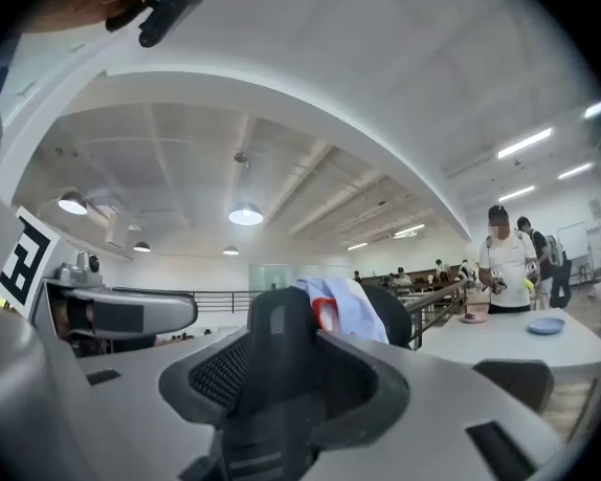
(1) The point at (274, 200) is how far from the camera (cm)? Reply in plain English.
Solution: The point at (274, 200) has a depth from the camera of 463.8 cm.
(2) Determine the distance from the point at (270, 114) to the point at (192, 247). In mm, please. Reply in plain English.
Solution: Measured point to point, the point at (270, 114) and the point at (192, 247) are 5664 mm apart.
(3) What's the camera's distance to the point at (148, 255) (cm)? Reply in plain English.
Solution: The distance from the camera to the point at (148, 255) is 408.1 cm.
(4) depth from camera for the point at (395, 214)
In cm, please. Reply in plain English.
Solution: The z-distance from the camera to the point at (395, 214) is 517.3 cm.
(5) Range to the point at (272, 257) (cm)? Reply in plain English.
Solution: Measured from the camera, the point at (272, 257) is 645.8 cm away.
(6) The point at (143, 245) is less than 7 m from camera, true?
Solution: yes
